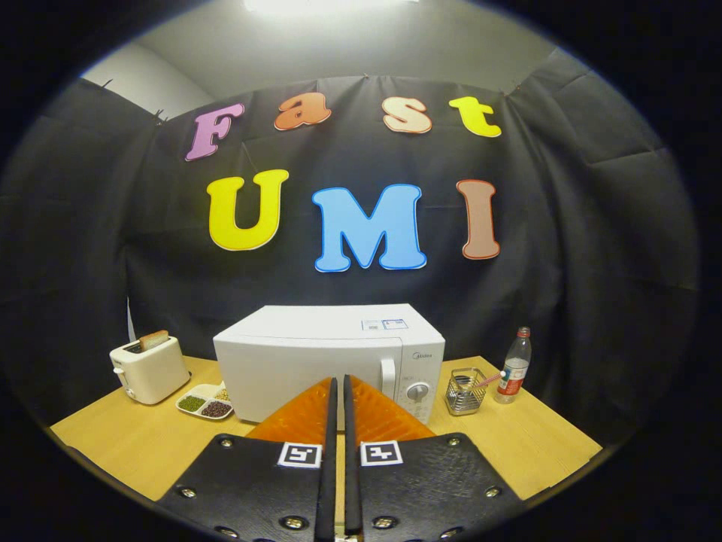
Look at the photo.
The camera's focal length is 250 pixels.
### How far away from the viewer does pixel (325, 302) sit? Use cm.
76.6 centimeters or so.

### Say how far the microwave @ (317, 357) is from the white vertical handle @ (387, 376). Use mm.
Best guess: 116 millimeters.

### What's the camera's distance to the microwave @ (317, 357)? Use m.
I'd estimate 0.360 meters.

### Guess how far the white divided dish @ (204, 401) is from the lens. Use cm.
Close to 43.9 centimeters.

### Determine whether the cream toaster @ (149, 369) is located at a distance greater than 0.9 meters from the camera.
no

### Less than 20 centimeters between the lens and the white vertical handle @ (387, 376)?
no

